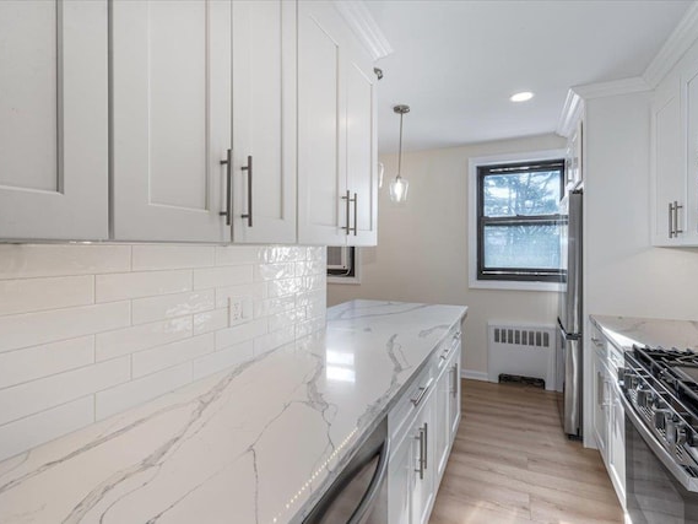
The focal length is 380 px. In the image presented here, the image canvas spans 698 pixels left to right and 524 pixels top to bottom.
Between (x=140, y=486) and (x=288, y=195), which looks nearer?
(x=140, y=486)

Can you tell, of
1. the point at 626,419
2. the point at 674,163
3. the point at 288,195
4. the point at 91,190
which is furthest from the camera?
the point at 674,163

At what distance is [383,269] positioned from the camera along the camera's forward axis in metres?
4.46

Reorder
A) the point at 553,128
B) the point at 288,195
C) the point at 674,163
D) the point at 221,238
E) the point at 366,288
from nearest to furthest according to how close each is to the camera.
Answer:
the point at 221,238 → the point at 288,195 → the point at 674,163 → the point at 553,128 → the point at 366,288

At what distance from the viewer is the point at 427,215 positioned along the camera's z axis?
4.24m

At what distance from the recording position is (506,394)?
3553 mm

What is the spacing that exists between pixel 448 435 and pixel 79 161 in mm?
2322

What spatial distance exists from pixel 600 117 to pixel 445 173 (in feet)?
5.66

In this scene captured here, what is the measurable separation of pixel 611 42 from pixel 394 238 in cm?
272

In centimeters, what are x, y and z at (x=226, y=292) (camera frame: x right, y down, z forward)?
(-45, 11, 141)

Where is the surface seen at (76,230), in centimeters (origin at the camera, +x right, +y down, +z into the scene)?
(-44, -5, 63)

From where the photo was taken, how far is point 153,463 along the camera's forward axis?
2.61ft

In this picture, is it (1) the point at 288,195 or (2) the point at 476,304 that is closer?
(1) the point at 288,195

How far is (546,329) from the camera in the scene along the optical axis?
145 inches

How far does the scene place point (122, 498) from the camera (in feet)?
2.24

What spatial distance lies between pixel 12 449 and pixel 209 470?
0.43 metres

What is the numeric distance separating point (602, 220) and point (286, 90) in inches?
94.4

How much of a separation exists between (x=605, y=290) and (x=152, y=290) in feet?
9.10

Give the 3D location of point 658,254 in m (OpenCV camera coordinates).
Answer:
(2.07, -0.05, 2.46)

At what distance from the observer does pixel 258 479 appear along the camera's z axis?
2.45 ft

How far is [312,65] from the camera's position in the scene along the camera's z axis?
1.38 m

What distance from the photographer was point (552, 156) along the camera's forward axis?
3.67 meters

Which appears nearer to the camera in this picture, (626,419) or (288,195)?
(288,195)
